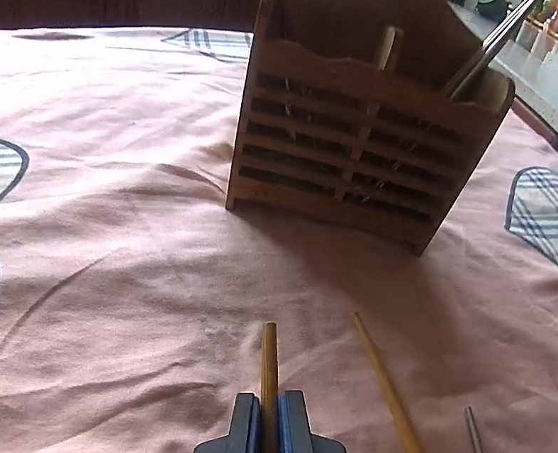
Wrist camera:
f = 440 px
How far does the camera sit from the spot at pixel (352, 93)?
~22.8cm
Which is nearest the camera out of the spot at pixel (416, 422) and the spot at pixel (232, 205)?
The spot at pixel (416, 422)
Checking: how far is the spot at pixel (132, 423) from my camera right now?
~16.3cm
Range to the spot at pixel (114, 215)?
~25.1cm
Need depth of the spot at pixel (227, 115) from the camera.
~36.6cm
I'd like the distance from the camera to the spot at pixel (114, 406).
~16.7cm
